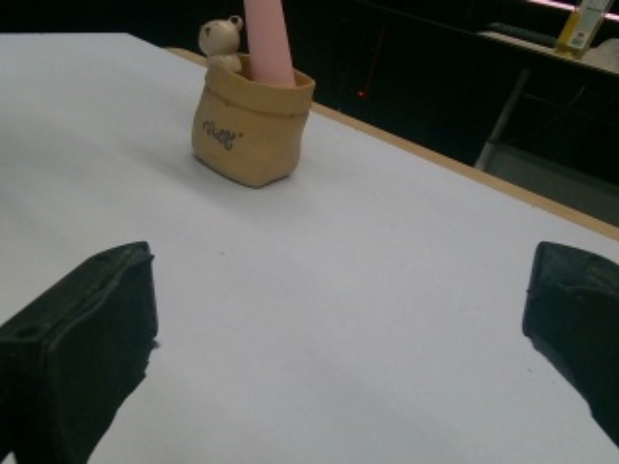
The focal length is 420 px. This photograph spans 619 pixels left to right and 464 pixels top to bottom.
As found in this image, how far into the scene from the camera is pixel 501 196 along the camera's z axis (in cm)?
40.7

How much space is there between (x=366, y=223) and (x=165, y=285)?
0.15 m

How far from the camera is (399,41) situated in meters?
1.73

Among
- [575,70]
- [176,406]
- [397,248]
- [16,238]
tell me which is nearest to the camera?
[176,406]

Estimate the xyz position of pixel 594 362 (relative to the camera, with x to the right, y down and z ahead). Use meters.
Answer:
(0.050, 0.023, 0.074)

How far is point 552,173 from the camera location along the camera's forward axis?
1.56m

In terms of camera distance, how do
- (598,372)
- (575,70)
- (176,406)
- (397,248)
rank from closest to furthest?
(598,372) → (176,406) → (397,248) → (575,70)

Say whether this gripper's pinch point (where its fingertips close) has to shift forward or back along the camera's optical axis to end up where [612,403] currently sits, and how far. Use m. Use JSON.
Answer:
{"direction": "back", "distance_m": 0.042}

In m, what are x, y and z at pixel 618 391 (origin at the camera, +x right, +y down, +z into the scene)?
(0.051, 0.026, 0.069)

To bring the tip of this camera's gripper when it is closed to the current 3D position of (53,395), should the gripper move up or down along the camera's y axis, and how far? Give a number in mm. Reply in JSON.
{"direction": "down", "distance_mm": 16}

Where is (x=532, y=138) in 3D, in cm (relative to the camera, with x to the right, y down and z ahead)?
(83.2, -35.0, 157.0)

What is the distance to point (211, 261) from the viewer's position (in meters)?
0.23

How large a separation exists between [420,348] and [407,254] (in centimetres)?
8.3

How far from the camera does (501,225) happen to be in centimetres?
35.2

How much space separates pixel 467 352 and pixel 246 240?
0.14 metres

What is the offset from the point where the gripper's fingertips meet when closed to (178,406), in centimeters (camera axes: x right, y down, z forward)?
(-5.7, 6.0, 4.6)

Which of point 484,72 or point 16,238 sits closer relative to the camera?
point 16,238

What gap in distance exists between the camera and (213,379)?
0.17 m

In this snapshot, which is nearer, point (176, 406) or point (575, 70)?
point (176, 406)

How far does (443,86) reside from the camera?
166.5 cm

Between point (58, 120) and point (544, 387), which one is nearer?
point (544, 387)

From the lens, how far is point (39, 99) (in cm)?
36.2

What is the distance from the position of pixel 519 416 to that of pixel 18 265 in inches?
9.62

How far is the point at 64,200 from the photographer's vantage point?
9.86 inches

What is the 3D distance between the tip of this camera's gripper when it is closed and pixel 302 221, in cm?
17.7

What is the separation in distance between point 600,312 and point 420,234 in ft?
0.78

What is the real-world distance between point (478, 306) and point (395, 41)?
5.680 feet
